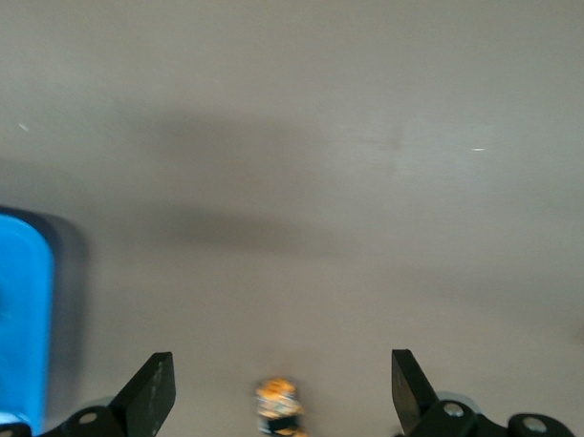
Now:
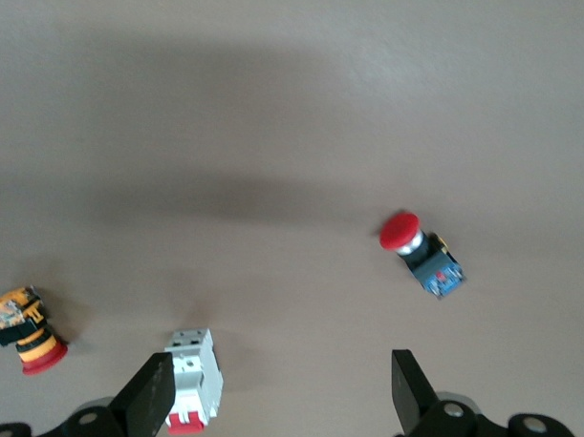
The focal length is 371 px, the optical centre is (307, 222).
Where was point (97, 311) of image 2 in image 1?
[341, 403]
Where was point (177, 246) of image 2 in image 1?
[431, 346]
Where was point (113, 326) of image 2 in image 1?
[350, 418]
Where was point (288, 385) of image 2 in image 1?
out of view
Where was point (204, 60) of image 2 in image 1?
[494, 198]
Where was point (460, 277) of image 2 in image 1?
out of view
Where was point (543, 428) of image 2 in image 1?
on the gripper
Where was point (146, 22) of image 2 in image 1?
[457, 168]
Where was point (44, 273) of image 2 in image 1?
[304, 365]
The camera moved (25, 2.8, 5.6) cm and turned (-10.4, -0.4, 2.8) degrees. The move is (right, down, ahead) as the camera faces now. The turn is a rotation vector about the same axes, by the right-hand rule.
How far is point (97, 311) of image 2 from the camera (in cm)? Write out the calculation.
Same point in image 1: (341, 403)
Lens distortion: small
Without the rotation = (341, 403) rotated by (10.4, 0.4, -2.8) degrees = (348, 324)
Parallax in x = 348 - 97 = 251 px
Pixels from centre = 348 - 307 = 41 px
Depth = (focal length * move right - pixels from centre * move ahead) / parallax = (371 * 25 - 41 * 5.6) / 251 = (9275 - 229.6) / 251 = 9045.4 / 251 = 36.0 cm
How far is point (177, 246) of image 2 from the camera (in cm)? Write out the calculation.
Same point in image 1: (431, 346)
Lens distortion: small
Without the rotation = (431, 346) rotated by (10.4, 0.4, -2.8) degrees = (433, 269)
Parallax in x = 433 - 177 = 256 px
Pixels from centre = 433 - 307 = 126 px
Depth = (focal length * move right - pixels from centre * move ahead) / parallax = (371 * 25 - 126 * 5.6) / 256 = (9275 - 705.6) / 256 = 8569.4 / 256 = 33.5 cm
